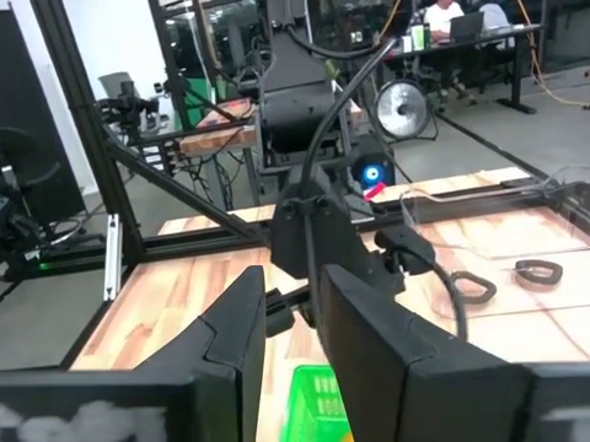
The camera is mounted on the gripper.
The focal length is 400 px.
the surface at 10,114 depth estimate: 273 centimetres
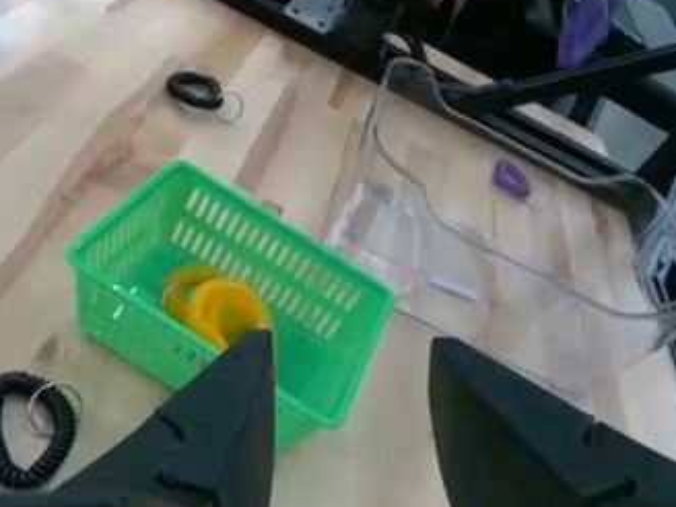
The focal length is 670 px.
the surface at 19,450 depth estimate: 29 centimetres
